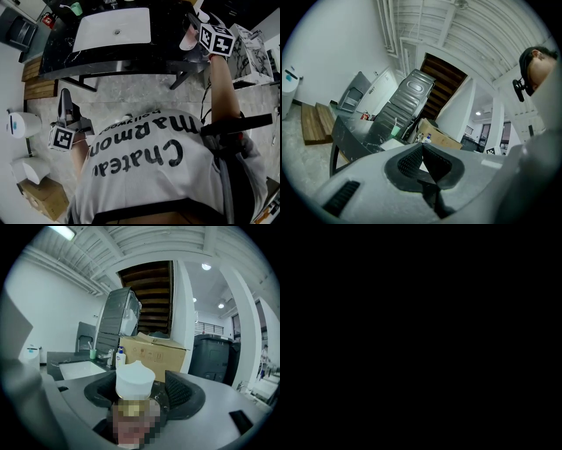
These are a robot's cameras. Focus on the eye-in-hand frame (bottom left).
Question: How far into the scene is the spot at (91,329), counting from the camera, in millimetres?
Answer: 1985 millimetres

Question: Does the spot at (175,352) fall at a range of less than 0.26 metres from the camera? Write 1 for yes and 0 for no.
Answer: 0

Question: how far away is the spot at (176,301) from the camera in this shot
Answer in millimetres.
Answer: 1428 millimetres

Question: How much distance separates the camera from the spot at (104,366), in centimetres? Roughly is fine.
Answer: 50 centimetres

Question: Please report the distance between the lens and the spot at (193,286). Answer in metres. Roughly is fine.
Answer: 2.61 metres

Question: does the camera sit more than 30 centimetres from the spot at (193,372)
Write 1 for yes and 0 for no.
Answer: 1

